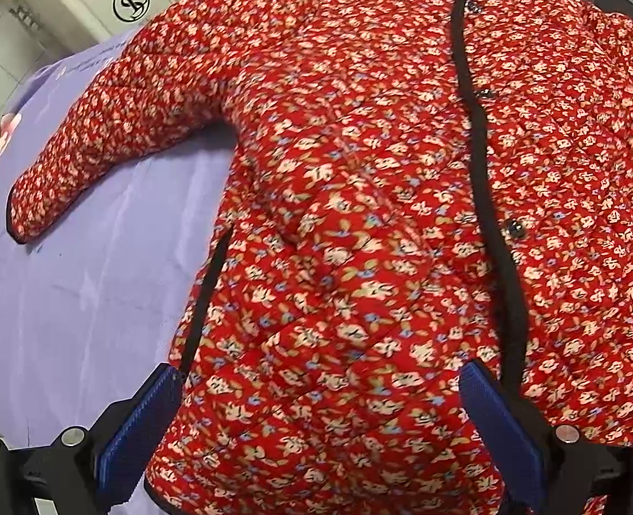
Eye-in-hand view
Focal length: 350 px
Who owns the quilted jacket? I can't tell from the photo who the jacket belongs to.
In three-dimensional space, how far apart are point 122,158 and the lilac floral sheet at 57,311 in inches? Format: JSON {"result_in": 7.0}
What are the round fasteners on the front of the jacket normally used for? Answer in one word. Closing
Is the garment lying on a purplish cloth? Yes, it is spread out on a purplish cloth.
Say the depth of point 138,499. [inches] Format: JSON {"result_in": 8.2}
